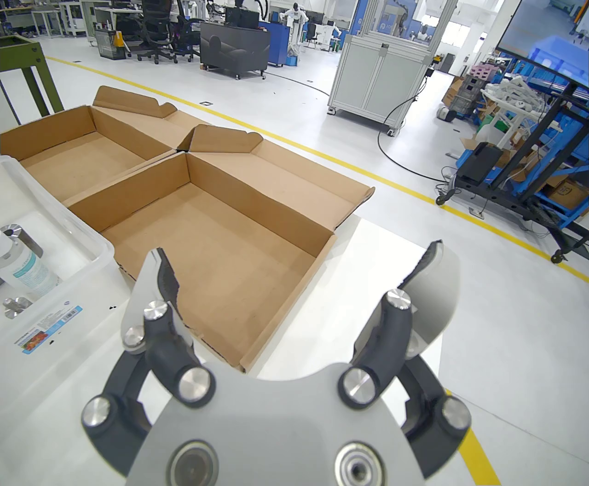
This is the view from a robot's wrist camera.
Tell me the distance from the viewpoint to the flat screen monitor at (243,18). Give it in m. 2.955 metres.
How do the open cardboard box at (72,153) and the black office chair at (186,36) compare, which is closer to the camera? The open cardboard box.
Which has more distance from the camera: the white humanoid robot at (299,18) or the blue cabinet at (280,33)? The white humanoid robot.
